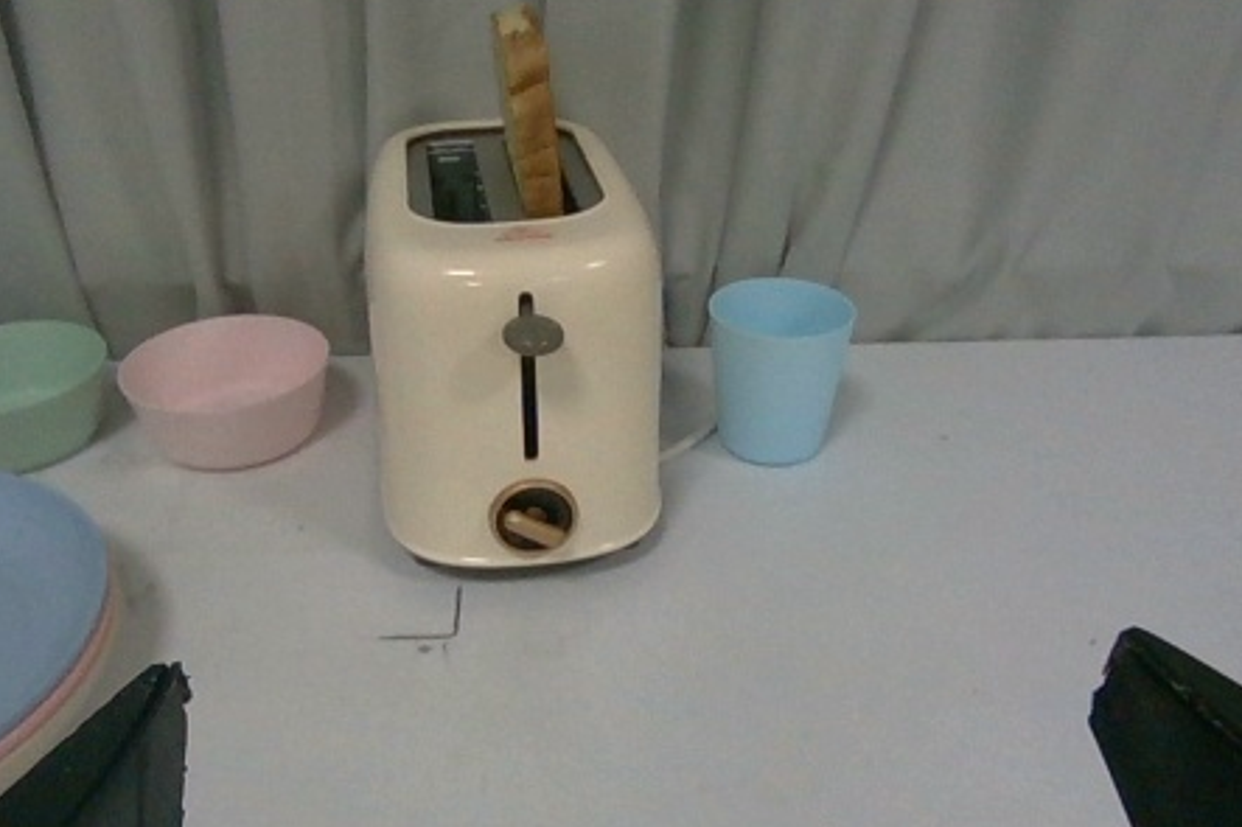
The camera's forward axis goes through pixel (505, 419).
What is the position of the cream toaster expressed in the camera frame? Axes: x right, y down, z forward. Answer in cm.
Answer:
(0.3, -3.8, 43.8)
